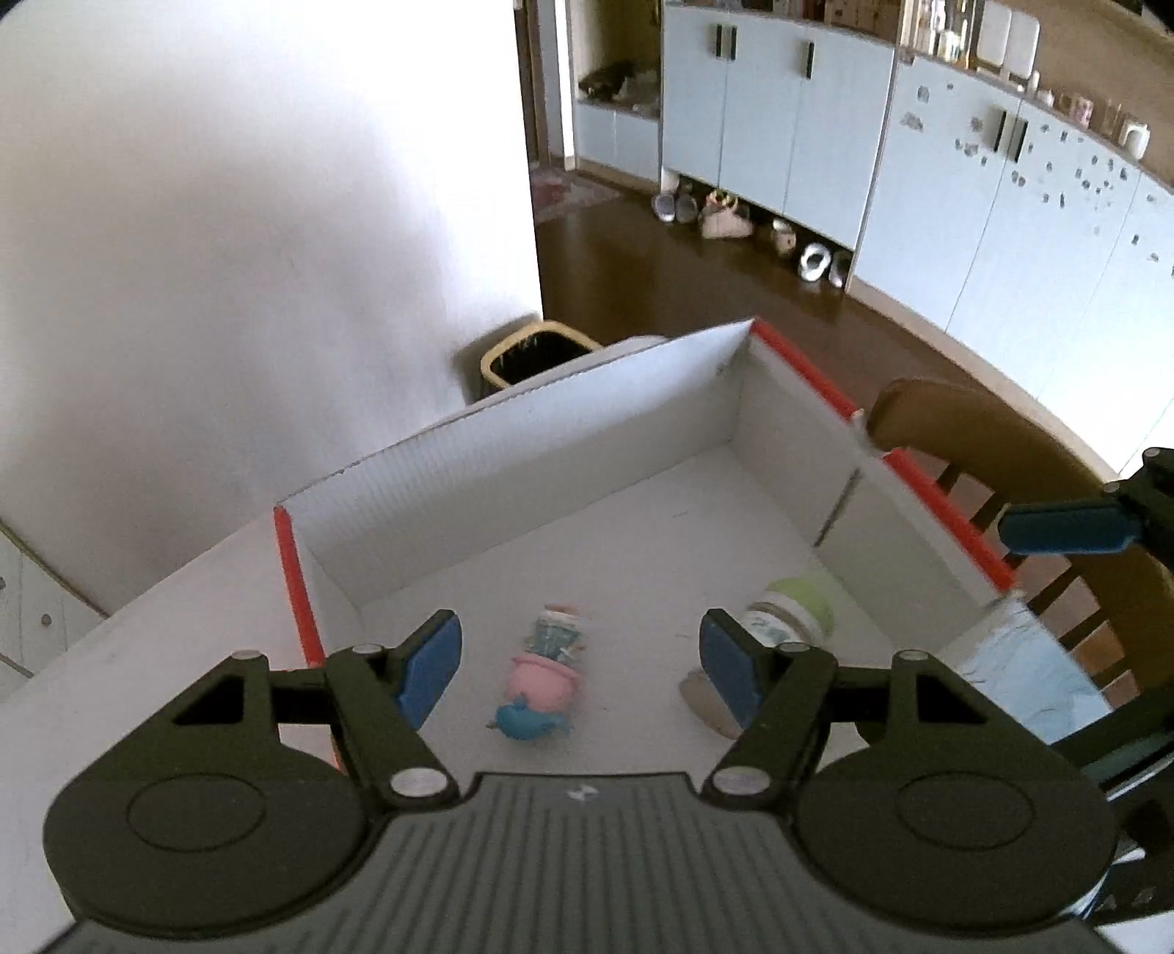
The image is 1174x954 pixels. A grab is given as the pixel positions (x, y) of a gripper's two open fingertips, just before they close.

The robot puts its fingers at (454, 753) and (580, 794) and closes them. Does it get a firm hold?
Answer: No

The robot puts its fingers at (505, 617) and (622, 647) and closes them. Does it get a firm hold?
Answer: Yes

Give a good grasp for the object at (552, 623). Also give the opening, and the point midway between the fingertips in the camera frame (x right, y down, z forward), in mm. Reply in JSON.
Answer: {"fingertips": [[497, 668], [599, 689]], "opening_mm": 55, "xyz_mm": [-18, 101, 279]}

